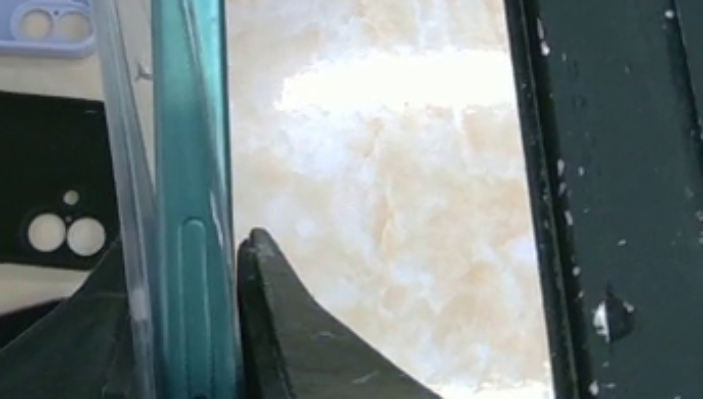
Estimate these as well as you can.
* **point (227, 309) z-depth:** 9 centimetres
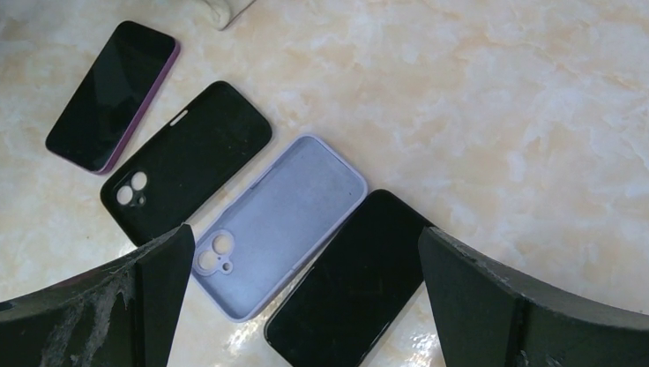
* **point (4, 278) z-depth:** 33 centimetres
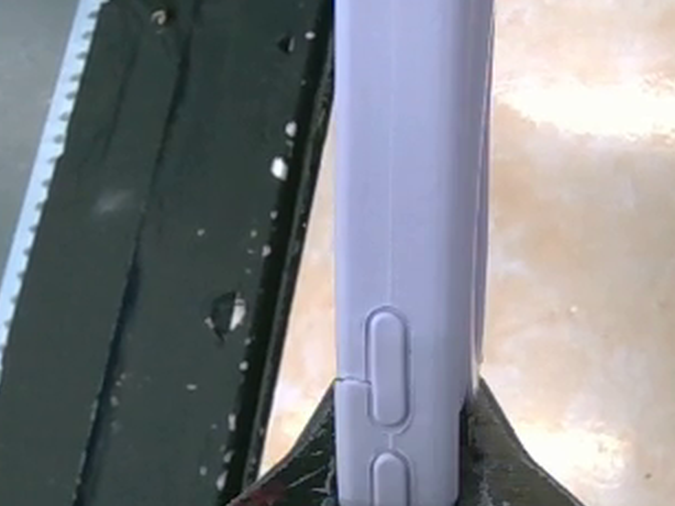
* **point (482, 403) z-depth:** 13 centimetres
